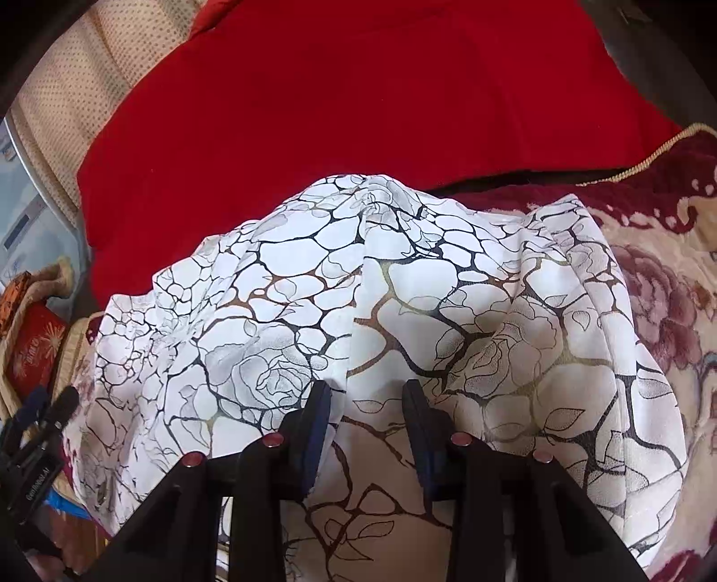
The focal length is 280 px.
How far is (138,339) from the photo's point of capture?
0.23m

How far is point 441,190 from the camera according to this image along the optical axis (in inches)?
11.48

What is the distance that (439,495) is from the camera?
0.209 feet

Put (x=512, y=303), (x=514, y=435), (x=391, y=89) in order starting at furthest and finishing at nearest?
(x=391, y=89), (x=512, y=303), (x=514, y=435)

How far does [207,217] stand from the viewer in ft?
1.24

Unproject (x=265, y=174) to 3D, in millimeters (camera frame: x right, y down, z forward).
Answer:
(-135, -195, 336)

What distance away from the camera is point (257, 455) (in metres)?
0.07

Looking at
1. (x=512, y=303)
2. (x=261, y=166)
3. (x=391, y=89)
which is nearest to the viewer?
(x=512, y=303)

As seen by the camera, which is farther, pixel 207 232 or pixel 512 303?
pixel 207 232

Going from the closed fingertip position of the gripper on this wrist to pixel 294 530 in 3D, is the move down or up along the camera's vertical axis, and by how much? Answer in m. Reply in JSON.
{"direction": "down", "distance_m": 0.047}

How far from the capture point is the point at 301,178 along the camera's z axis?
12.88 inches

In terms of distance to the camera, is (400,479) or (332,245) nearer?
(400,479)

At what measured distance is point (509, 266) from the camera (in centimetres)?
13.2

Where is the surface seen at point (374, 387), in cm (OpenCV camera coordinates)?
(0.5, 3.0, 10.9)

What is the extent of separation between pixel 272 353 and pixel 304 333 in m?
0.02

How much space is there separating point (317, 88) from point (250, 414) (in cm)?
38.5

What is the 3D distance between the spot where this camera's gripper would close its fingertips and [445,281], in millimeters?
66

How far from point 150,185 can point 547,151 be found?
66.3cm

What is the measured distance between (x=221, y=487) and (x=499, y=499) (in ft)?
0.25

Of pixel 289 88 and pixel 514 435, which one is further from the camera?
pixel 289 88

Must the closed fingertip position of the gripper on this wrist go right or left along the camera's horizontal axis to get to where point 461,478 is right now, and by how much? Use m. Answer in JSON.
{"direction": "right", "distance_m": 0.026}

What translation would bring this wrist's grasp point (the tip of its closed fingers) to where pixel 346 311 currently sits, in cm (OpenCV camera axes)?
(-0.9, -3.7, 0.0)

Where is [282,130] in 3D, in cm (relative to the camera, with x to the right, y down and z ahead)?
(-10.9, -25.2, 30.8)

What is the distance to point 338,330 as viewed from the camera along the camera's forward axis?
125mm

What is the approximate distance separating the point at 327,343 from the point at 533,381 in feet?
0.29

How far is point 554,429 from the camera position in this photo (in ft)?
0.26

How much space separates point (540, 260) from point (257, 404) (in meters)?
0.16
